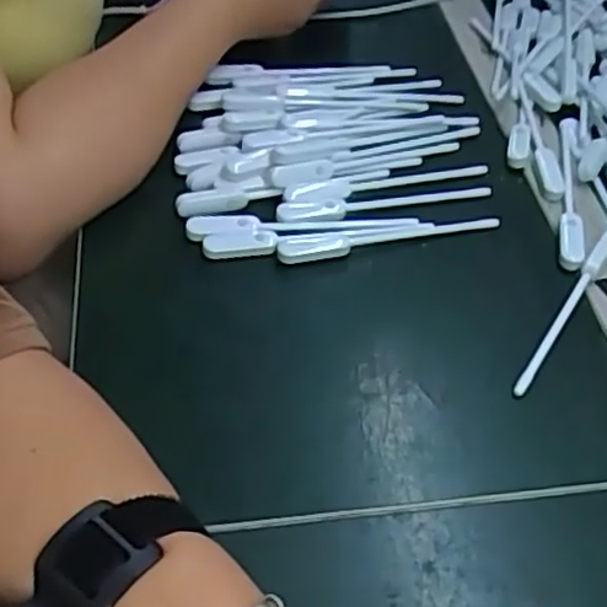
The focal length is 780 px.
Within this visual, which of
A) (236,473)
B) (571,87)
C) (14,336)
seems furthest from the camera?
(571,87)

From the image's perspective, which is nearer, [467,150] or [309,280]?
[309,280]

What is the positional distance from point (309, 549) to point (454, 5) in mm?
499

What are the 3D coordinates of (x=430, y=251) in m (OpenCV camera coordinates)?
(0.078, -0.032, 0.478)

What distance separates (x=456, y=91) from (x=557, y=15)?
14.3cm

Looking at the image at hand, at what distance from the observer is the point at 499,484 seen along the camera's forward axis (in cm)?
37.2

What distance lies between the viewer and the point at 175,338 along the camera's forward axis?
1.418ft

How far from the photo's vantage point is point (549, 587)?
0.337m

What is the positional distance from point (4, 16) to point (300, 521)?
0.379 m

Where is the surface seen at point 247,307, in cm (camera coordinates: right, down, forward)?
(-3.2, 0.2, 44.4)

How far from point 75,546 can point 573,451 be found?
0.804ft

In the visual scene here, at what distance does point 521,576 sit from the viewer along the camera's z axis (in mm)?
341

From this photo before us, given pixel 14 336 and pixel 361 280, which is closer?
pixel 14 336

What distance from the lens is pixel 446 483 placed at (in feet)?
1.222

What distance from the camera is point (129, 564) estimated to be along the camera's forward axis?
0.850 feet

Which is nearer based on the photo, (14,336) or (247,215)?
(14,336)

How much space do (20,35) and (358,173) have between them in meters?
0.243

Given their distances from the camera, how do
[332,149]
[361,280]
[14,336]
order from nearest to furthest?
[14,336], [361,280], [332,149]

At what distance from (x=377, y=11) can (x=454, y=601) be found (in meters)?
0.500

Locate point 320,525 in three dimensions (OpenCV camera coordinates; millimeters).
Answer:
(8, 102, 356)

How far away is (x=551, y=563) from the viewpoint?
34.6 centimetres

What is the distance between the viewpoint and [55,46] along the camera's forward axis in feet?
1.746

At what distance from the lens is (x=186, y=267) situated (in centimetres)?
46.9
